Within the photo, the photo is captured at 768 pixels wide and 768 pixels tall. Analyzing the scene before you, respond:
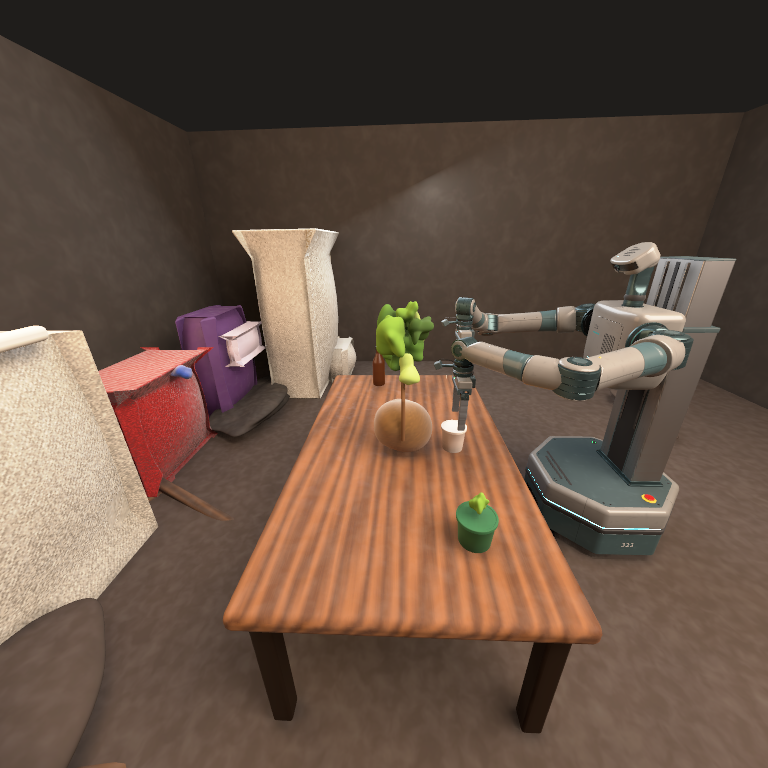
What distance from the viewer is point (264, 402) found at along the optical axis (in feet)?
8.06

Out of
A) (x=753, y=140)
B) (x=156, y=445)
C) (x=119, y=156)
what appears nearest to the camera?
(x=156, y=445)

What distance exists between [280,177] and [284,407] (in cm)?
211.8

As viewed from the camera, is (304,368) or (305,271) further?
(304,368)

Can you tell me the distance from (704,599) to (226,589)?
1788 mm

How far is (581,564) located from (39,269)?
295.8 centimetres

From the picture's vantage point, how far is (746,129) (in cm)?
266.7

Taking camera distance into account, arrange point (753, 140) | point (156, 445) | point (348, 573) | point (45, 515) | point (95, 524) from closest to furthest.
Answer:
point (348, 573) < point (45, 515) < point (95, 524) < point (156, 445) < point (753, 140)

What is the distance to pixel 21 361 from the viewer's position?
3.443 ft

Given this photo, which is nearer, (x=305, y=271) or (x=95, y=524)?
(x=95, y=524)

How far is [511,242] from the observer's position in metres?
3.14

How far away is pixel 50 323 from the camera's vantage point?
5.809ft

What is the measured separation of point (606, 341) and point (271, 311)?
2187 millimetres

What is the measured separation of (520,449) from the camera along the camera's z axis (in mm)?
2084

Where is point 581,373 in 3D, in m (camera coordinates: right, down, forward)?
(0.488, -0.026, 0.811)

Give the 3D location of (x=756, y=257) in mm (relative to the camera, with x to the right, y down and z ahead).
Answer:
(2943, -1000, 2591)

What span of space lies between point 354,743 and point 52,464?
1.25 meters

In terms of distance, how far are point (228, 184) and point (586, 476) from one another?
11.906 ft

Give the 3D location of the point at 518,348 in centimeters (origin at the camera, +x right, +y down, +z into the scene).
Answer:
(145.6, -38.4, 354.9)

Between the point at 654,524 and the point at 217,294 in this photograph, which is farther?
the point at 217,294

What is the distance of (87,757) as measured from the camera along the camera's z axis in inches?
33.75

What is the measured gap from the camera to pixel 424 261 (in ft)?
10.63

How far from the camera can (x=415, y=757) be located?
2.780ft
